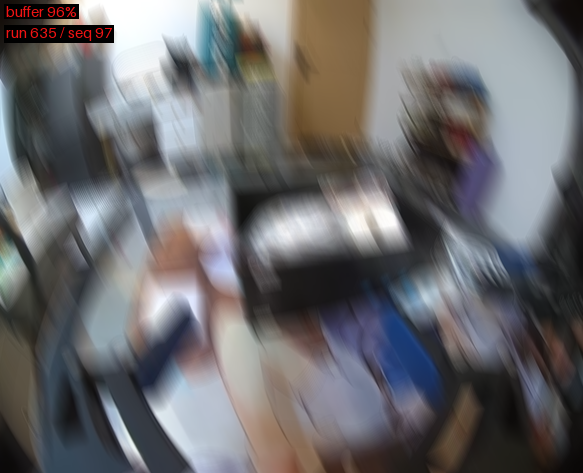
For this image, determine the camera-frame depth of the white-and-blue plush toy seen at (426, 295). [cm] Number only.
16.1

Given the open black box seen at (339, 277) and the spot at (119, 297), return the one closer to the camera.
open black box seen at (339, 277)

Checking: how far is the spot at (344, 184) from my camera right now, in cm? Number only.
24.7

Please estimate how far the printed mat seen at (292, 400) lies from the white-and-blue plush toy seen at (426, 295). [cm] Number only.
13.5

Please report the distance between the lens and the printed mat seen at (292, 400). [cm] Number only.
12.3

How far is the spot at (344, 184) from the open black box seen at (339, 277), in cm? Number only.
13.7

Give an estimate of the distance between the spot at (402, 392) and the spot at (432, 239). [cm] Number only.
12.3

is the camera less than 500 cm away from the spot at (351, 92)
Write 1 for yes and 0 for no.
1

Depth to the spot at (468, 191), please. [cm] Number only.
104.7

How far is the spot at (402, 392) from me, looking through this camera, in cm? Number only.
12.2

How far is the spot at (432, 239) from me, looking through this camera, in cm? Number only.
15.6

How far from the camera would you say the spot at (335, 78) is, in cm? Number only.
188.3

